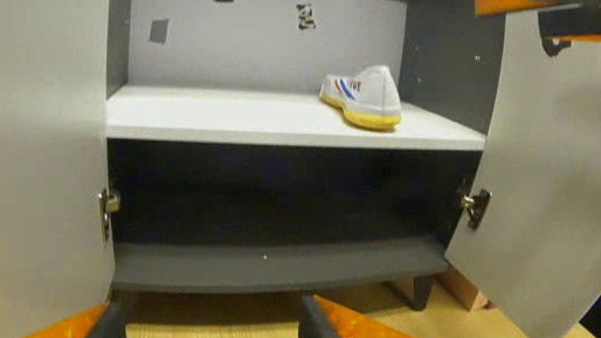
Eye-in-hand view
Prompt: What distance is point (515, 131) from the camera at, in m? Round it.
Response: Point (515, 131) sits about 0.39 m away.

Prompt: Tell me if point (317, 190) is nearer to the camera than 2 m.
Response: yes

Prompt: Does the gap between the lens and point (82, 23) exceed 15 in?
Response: no

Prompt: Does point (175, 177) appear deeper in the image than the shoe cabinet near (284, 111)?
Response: yes

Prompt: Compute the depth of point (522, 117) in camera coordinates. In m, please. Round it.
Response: 0.38 m from the camera.

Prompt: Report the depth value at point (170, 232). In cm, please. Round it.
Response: The camera is 47 cm from point (170, 232).

